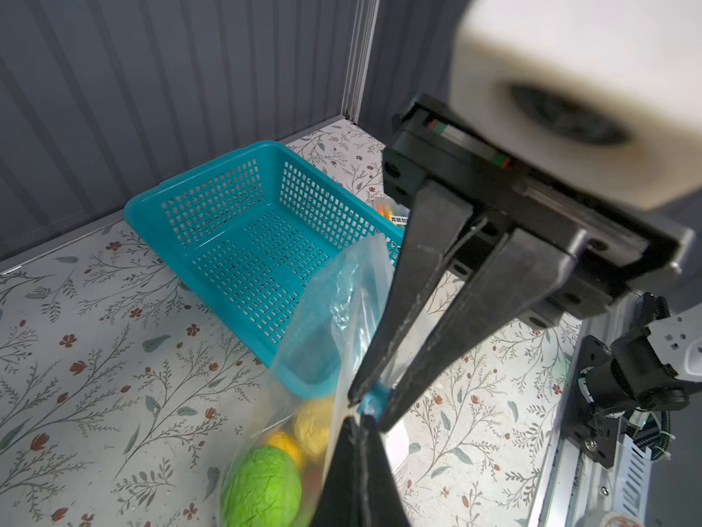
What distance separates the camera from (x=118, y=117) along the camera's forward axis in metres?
0.45

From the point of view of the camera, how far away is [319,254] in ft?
1.74

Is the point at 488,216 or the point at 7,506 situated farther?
the point at 7,506

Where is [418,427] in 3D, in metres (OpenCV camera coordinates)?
(0.091, 0.204, 0.392)

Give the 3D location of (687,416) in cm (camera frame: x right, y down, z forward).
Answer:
(55.3, 23.5, 47.1)

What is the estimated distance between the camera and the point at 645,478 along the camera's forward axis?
406mm

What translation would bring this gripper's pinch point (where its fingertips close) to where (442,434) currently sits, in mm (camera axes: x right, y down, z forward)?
(120, 162, 297)

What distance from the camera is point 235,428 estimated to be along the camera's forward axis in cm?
35.6

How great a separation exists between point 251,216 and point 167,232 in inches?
5.56

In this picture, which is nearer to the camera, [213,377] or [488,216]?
[488,216]

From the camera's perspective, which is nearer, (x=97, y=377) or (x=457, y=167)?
(x=457, y=167)

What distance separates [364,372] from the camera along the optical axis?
10.6cm

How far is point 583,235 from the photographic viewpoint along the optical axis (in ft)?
0.29

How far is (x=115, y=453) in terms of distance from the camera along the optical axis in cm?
32.4

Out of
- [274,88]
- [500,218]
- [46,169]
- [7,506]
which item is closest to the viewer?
[500,218]

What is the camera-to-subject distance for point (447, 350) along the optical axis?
9.7 cm

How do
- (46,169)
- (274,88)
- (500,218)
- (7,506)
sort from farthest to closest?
(274,88) > (46,169) > (7,506) > (500,218)

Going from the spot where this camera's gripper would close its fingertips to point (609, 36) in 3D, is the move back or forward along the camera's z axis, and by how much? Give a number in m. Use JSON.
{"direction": "back", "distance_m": 0.062}

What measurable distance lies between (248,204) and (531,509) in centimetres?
58.8

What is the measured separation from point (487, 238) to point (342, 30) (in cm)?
75.7

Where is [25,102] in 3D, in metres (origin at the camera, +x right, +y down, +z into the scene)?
(-0.399, -0.184, 0.370)

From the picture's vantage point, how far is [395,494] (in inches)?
2.52

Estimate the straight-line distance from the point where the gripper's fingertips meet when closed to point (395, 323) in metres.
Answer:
0.04

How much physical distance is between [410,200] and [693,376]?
0.44 meters

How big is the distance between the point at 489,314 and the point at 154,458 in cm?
39.5

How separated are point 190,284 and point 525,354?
508 millimetres

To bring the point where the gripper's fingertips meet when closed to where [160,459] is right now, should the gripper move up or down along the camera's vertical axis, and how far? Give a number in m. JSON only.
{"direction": "down", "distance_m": 0.150}
